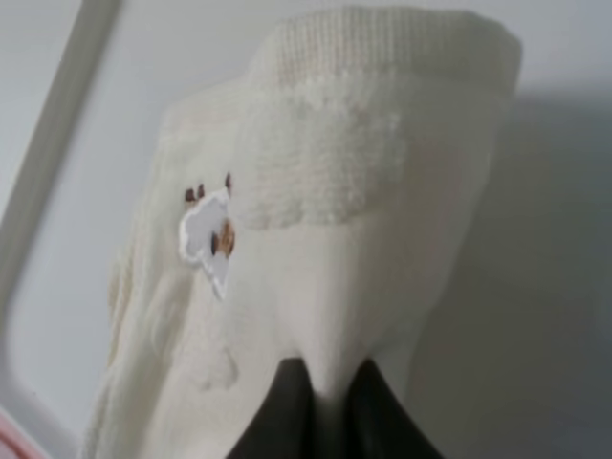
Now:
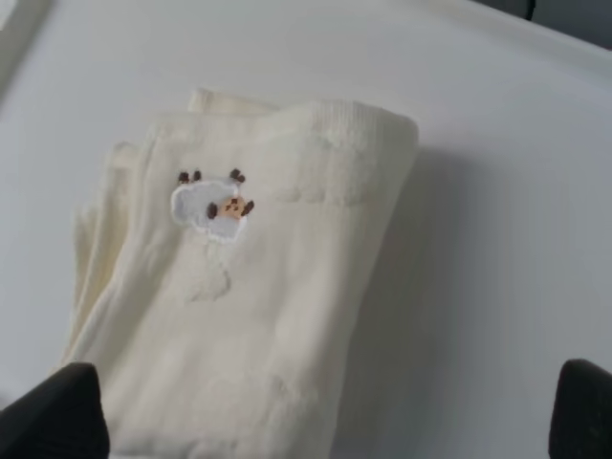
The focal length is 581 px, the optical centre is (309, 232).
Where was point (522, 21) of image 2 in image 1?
out of view
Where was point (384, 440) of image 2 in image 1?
out of view
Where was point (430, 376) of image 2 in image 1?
out of view
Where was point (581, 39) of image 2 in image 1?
out of view
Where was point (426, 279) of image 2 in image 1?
out of view
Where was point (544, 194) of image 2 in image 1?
out of view
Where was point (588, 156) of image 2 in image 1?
out of view
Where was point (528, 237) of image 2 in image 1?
out of view
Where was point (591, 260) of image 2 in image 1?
out of view
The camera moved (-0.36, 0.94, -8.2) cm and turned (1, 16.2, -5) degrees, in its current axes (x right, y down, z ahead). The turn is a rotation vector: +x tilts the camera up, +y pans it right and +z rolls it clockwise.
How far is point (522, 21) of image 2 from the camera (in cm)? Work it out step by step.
Same point in image 1: out of view, so can't triangulate
Estimated depth ≈ 28.5 cm
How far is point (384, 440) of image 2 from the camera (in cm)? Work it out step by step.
Same point in image 1: out of view, so can't triangulate
Estimated depth ≈ 25.7 cm
